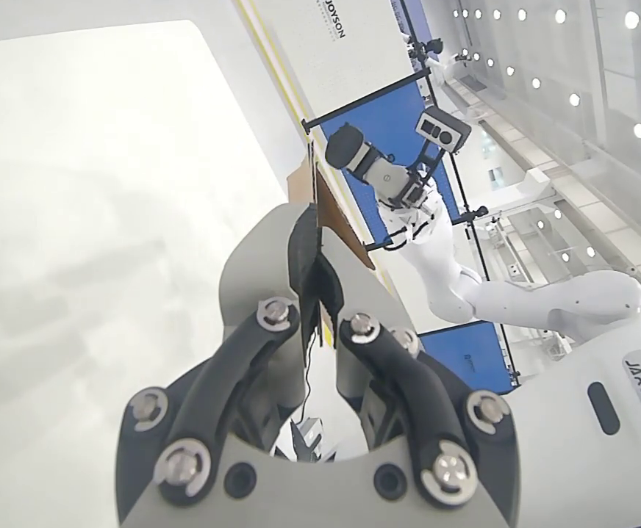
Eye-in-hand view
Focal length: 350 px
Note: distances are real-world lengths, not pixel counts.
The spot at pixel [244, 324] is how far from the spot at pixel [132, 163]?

412 mm

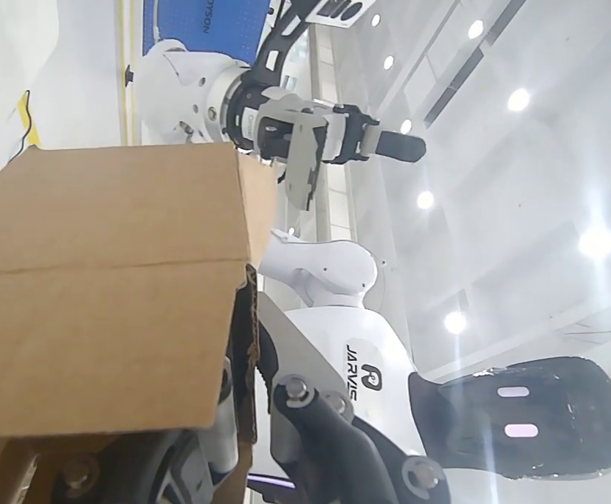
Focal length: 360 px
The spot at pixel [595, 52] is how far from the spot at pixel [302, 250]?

5081 mm

